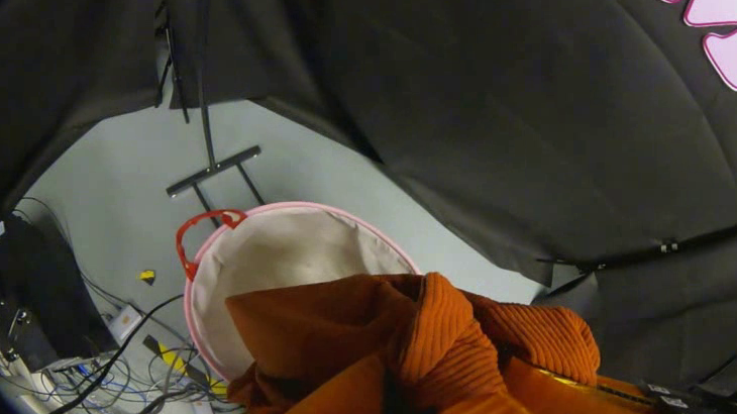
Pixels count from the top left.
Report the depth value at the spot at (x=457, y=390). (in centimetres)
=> 7.8cm
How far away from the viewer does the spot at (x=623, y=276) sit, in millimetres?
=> 470mm
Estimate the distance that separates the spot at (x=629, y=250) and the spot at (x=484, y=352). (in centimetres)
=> 59.8cm
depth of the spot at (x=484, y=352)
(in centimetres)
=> 9.1cm
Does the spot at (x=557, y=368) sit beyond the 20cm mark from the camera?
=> No
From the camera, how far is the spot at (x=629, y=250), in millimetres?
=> 469mm
